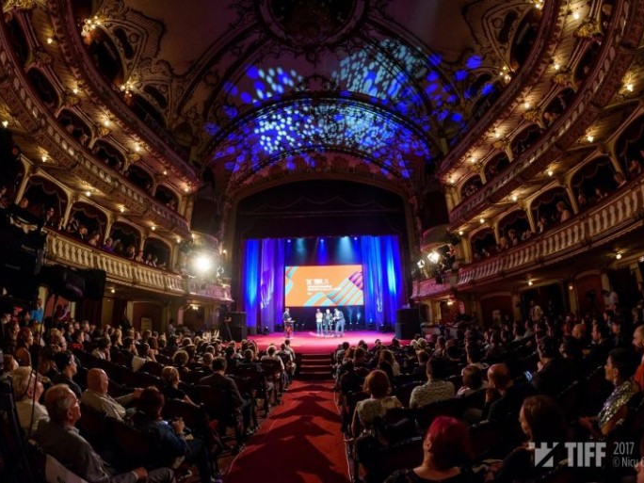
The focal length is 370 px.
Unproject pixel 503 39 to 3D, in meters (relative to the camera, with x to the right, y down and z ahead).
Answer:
(6.75, -7.53, 13.61)

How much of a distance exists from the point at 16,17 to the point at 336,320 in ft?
58.8

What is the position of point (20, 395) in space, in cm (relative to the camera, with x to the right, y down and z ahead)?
(-239, 122, 297)

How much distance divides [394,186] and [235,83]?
1019cm

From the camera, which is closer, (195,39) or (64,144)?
(64,144)

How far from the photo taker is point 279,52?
16435 millimetres

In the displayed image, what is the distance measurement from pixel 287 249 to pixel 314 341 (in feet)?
30.8

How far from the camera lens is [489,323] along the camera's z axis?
54.1 feet

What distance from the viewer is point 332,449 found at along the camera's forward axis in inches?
184

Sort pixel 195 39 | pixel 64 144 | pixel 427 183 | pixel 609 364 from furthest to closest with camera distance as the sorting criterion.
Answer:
pixel 427 183, pixel 195 39, pixel 64 144, pixel 609 364

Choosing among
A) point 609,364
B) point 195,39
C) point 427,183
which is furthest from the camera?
point 427,183

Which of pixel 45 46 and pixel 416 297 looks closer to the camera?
pixel 45 46

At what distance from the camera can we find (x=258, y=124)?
19.2 m

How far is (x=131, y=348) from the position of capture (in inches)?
280

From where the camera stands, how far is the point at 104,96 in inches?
478

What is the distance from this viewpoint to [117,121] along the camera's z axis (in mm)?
13153

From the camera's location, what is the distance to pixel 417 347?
8.45m

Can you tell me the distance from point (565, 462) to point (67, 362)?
15.8 feet

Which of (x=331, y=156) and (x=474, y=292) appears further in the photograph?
(x=331, y=156)

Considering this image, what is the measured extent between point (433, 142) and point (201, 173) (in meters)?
11.6

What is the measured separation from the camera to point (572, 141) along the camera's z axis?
379 inches

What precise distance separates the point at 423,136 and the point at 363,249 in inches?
333

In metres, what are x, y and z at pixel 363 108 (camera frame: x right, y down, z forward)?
(2.12, -6.70, 18.62)
